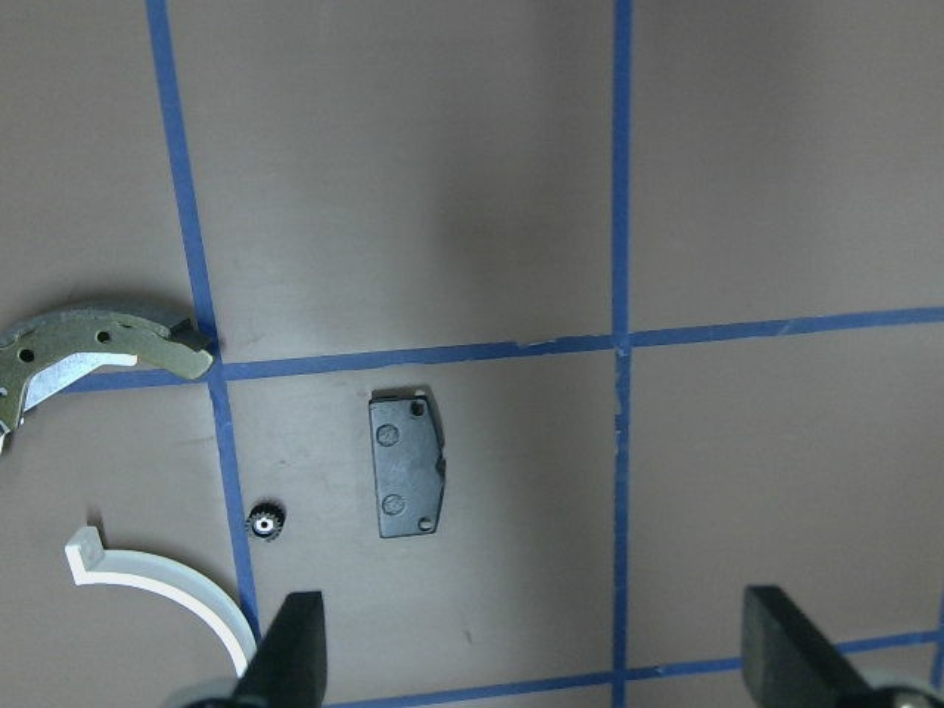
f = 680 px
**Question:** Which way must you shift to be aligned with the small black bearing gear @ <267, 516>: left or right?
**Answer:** left

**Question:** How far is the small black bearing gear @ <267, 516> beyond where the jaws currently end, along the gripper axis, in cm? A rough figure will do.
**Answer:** ~26 cm

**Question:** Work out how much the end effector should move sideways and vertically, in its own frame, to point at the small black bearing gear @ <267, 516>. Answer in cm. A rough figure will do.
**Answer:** 14 cm to the left, then 7 cm down

